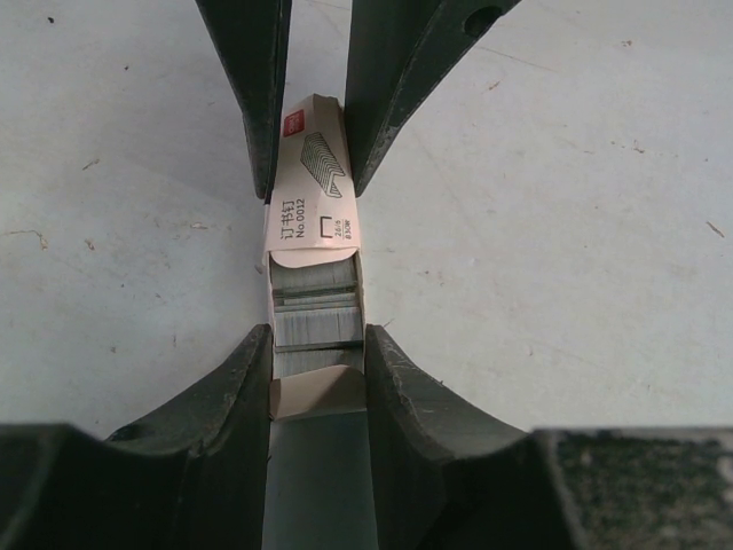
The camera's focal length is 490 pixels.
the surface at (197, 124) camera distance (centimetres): 19.4
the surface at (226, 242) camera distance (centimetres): 16.9
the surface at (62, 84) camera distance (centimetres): 20.3
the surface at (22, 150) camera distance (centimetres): 18.6
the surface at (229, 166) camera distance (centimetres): 18.4
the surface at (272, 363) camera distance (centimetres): 11.3
